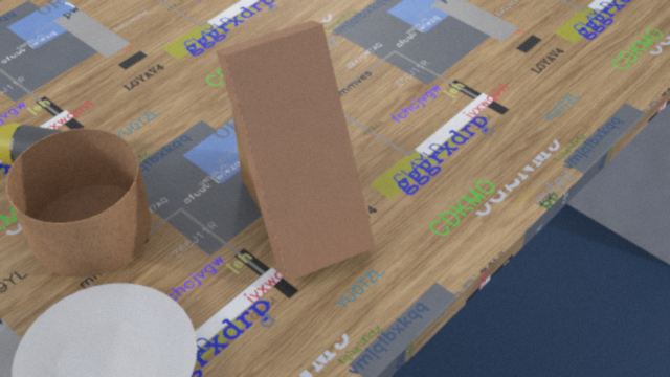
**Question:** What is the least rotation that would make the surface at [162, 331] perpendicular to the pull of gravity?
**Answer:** 24 degrees.

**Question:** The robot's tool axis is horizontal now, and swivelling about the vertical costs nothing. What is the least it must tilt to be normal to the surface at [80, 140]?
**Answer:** 0 degrees.

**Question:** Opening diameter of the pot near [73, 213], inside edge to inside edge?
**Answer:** 4.9 in.

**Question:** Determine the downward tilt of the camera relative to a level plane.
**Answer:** 48 degrees.

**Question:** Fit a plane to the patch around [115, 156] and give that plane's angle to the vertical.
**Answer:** 1 degree.

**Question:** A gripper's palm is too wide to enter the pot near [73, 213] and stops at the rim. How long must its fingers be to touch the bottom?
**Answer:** 3.2 in.

